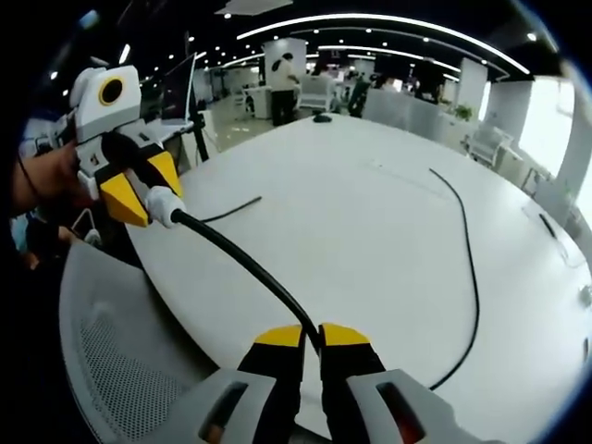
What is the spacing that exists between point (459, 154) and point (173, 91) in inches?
51.94

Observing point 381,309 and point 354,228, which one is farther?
point 354,228

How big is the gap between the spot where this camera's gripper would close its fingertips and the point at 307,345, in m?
0.12

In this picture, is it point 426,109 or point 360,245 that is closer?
point 360,245

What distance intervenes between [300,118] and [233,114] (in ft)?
6.48

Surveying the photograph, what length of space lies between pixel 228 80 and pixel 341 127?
17.828 ft

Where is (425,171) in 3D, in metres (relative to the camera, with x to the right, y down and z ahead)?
(0.394, -0.194, 0.537)

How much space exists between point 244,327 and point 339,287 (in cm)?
14.4

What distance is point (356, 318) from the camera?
23.5cm

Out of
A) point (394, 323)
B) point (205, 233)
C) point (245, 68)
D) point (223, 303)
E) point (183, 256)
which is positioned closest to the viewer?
point (205, 233)

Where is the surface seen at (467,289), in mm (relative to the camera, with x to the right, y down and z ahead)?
(288, 103, 246)

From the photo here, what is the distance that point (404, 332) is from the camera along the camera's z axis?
0.703ft

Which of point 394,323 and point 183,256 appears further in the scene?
point 183,256

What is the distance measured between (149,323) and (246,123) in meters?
4.18

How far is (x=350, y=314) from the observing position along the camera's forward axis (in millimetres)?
241

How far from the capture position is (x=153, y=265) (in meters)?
0.29

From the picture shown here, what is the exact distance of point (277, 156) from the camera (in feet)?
1.88

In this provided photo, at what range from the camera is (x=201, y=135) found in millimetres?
638

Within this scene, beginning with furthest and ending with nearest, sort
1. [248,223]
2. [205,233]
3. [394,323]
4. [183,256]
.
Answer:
[248,223]
[183,256]
[394,323]
[205,233]

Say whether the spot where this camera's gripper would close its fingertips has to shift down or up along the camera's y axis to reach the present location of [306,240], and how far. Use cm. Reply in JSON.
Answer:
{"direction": "up", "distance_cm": 4.4}

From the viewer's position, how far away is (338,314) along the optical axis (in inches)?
9.50

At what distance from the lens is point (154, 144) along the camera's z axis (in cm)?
11.9

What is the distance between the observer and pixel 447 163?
24.33 inches

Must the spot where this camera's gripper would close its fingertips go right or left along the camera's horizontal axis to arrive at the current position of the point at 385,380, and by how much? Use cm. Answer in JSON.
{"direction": "right", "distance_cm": 2.3}

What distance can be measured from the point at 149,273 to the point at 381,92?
1319 millimetres

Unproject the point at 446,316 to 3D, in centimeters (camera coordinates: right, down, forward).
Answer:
(21.5, 13.1, 22.0)

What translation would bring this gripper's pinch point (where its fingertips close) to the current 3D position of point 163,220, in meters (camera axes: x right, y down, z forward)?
(-0.084, -0.067, -0.035)
